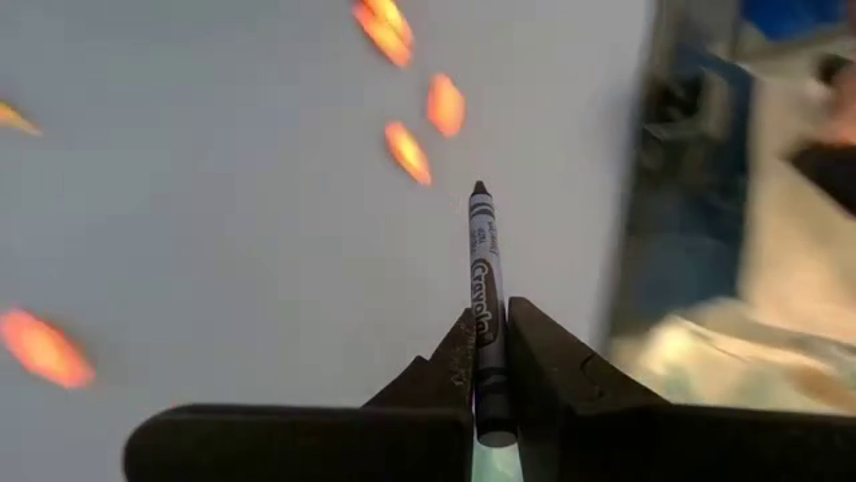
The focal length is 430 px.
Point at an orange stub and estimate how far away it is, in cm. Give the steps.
Position in the image: (48, 355)
Edge pixels: (6, 313), (80, 387)
Size in pixels = sqrt((80 - 6)^2 + (387 - 313)^2) = 105 px
Real size: about 3.8 cm
Distance = focal length * real size / size in pixels = 430 * 3.8 / 105 = 15.6 cm
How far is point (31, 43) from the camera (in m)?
0.160
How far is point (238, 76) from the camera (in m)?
0.197
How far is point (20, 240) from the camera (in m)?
0.161
